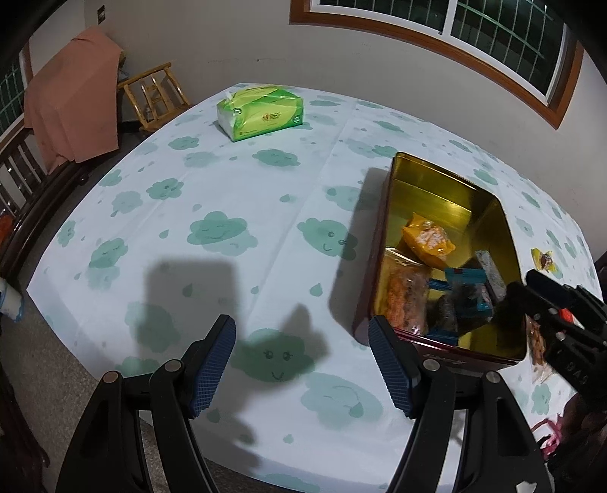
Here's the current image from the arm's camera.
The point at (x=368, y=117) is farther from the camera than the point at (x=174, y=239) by 19.5 cm.
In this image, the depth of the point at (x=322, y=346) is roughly 18.3 cm.
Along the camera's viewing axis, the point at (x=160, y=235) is 23.4 cm out.
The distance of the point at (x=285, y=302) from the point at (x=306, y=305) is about 1.9 cm.
